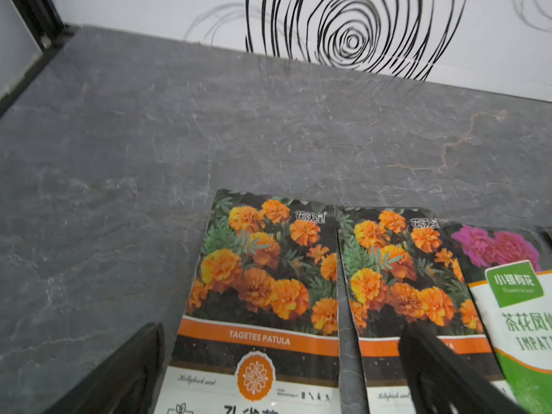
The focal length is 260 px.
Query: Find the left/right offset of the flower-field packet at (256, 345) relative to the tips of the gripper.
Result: Left 1.6 cm.
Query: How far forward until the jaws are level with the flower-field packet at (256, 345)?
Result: 4.7 cm.
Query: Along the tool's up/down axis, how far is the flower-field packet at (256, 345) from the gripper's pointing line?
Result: Down 8.0 cm.
